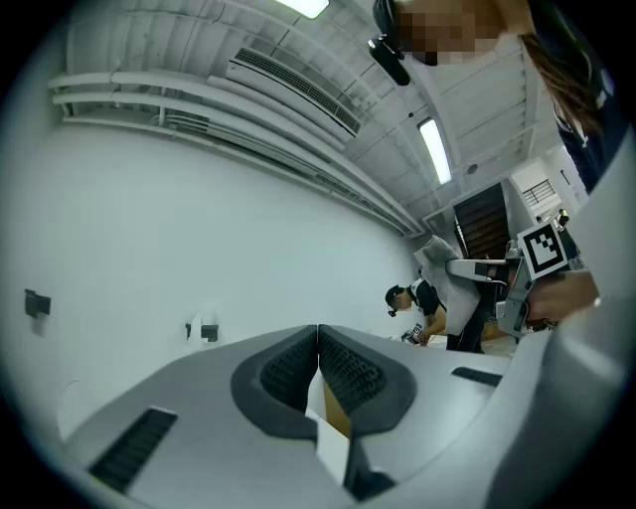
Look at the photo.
Operator: Between the spot at 251,241 and the cloth at pixel 441,272, how far is it?
Robot: About 114.9 cm
Operator: Looking at this photo, what's the depth of the spot at 373,309?
Robot: About 171.8 cm
Operator: Give me the direct distance from the spot at 229,171 to the spot at 357,114.
Robot: About 143.7 cm
